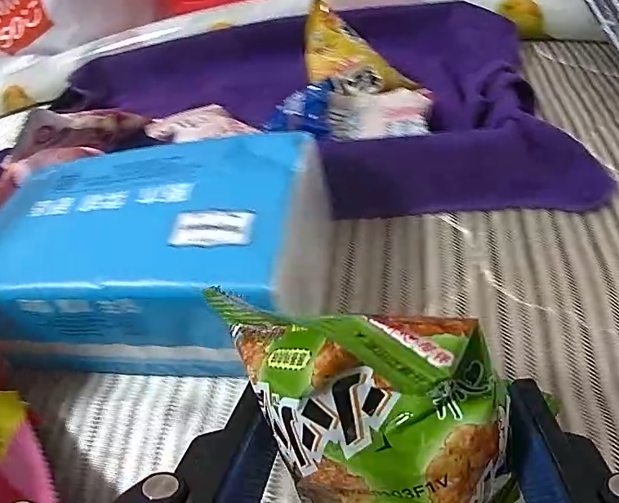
The spot at pixel <166, 484> has a depth from the camera of 0.080 m.
The spot at pixel <553, 376> has a depth from the camera of 0.159 m.
The spot at pixel <464, 273> has a depth from the camera of 0.203 m.
The spot at pixel <114, 207> has a depth from the camera of 0.180 m.
The spot at pixel <319, 353> has a depth from the camera of 0.094 m.
The spot at pixel <118, 198> has a depth from the camera of 0.184 m.
From where the picture was taken, the spot at pixel <401, 61> is about 0.350 m away.
As the crow flies, the spot at pixel <114, 207> to the spot at pixel <319, 353> is 0.120 m.
